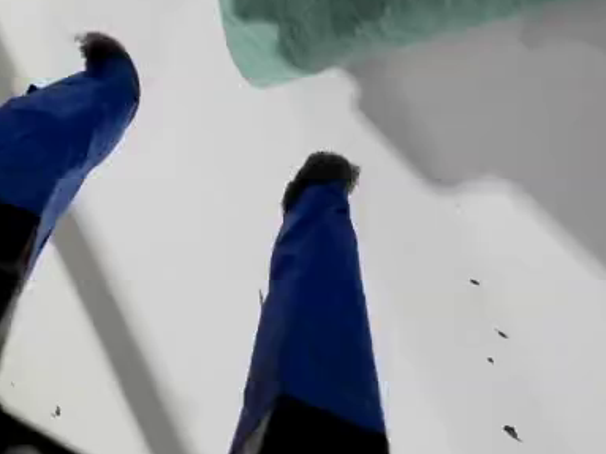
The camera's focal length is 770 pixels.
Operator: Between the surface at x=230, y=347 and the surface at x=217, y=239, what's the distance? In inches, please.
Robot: around 1.6 inches
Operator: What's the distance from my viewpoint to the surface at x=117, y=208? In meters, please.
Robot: around 0.254 meters
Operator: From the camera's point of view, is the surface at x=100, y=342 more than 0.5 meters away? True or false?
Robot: false
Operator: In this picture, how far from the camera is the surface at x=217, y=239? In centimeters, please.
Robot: around 23.0 centimeters
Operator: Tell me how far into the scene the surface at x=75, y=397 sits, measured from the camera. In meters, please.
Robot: around 0.337 meters
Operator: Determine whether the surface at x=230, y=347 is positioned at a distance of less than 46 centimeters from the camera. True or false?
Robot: true
